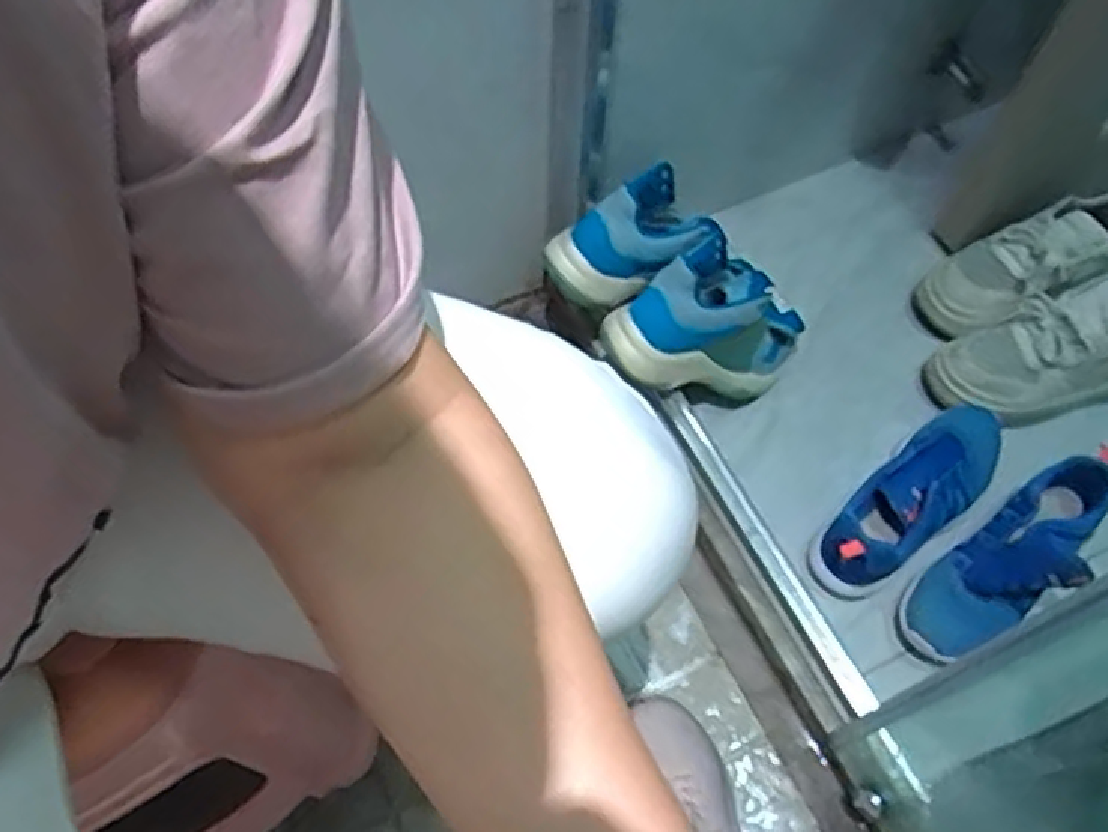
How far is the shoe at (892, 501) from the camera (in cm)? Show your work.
Edges: (820, 586), (995, 417)
Actual span across the view ≈ 25.1 cm
Apparent span = √((995 - 820)² + (586 - 417)²) = 243 px
Focal length ≈ 880 px
Distance from the camera = focal length · actual span / apparent span = 880 · 25.1 / 243 = 90.9 cm
